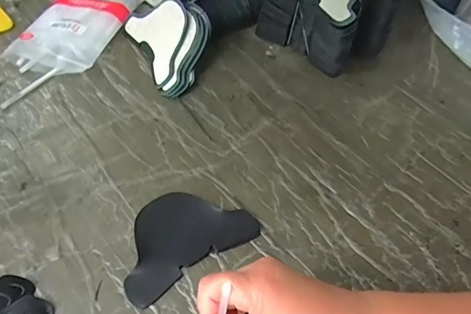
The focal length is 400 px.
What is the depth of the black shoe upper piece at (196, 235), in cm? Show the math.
Edges: (126, 296), (252, 215)
True span ≈ 14.4 cm
Span in the image = √((252 − 126)² + (296 − 215)²) = 150 px
Distance = focal length × true span ÷ span in the image = 400 × 14.4 ÷ 150 = 38.4 cm
